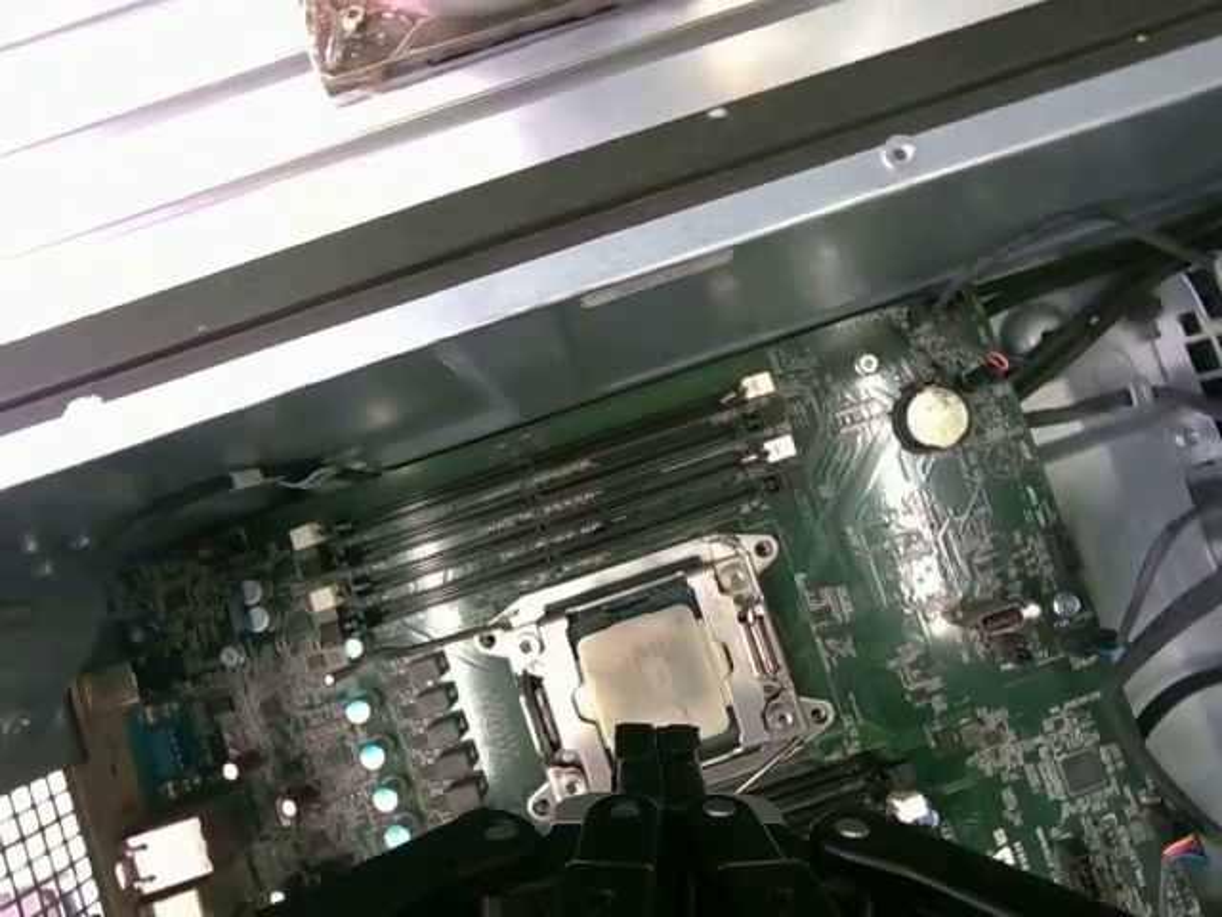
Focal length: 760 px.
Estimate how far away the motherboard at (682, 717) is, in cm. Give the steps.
Actual span ≈ 28.2 cm
Edges: (214, 869), (1083, 589)
Apparent span = √((1083 - 214)² + (869 - 589)²) = 913 px
Distance = focal length · actual span / apparent span = 760 · 28.2 / 913 = 23.5 cm
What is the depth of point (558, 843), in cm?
11.0
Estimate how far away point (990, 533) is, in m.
0.245
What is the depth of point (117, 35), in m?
0.284
